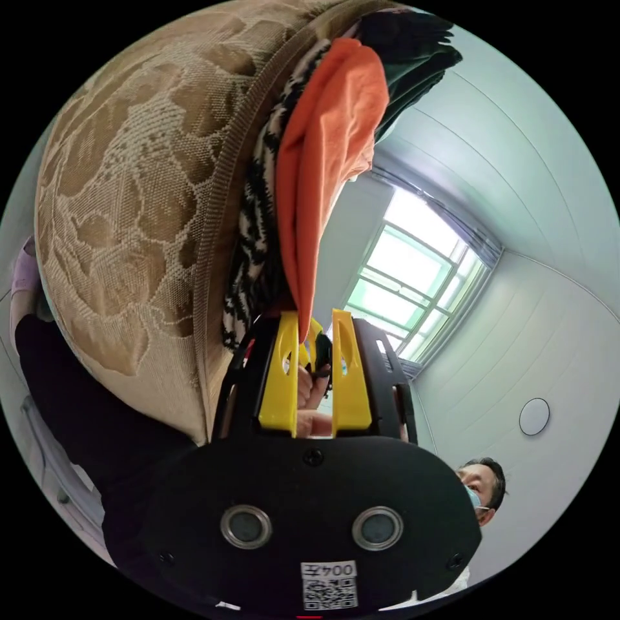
- am i right that point x=440, y=278 is further from camera than point x=377, y=208
- Yes.
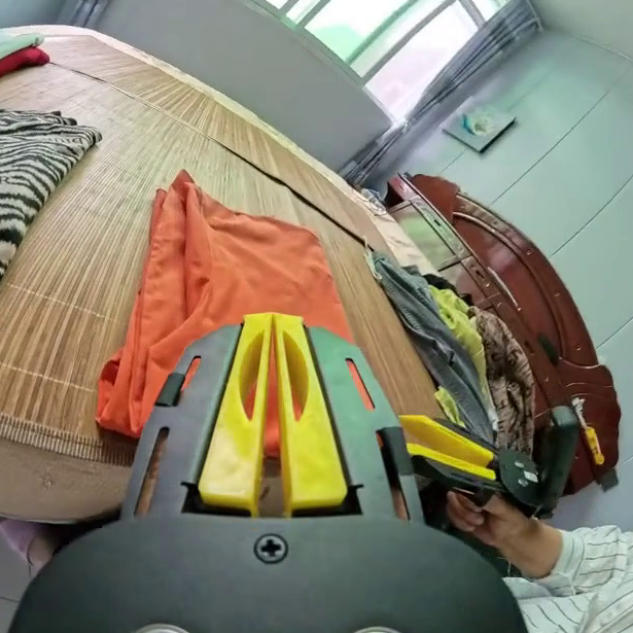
- am i right that point x=292, y=329 is further from camera than point x=465, y=99
- No.
